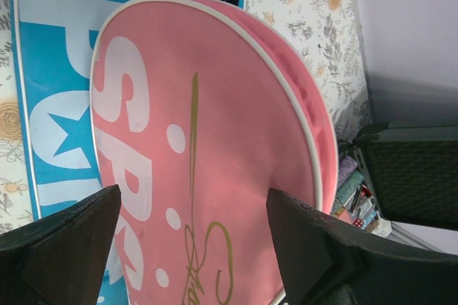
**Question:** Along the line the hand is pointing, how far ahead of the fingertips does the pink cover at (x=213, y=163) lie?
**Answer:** About 25 mm along the axis.

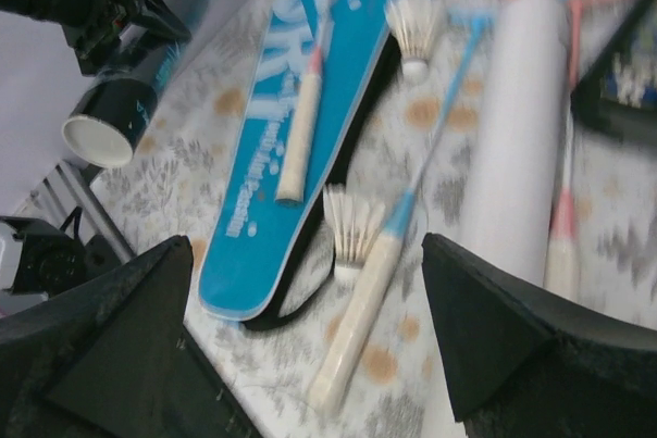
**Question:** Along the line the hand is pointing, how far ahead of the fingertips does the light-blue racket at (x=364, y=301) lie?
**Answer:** About 103 mm along the axis.

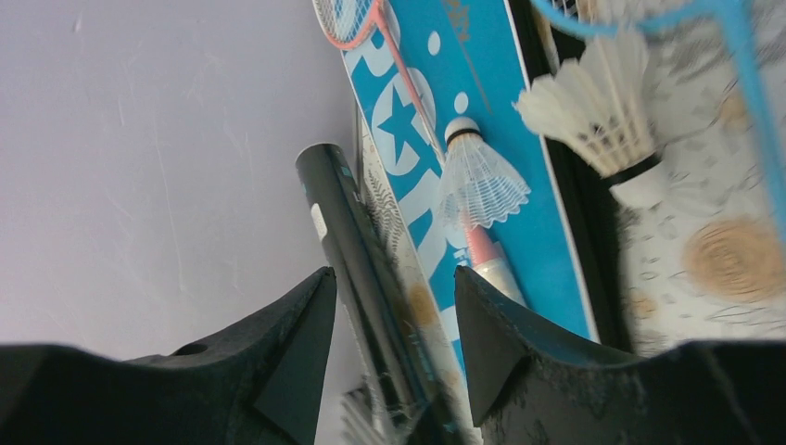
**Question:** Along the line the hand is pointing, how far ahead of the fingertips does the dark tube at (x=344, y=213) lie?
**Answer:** About 228 mm along the axis.

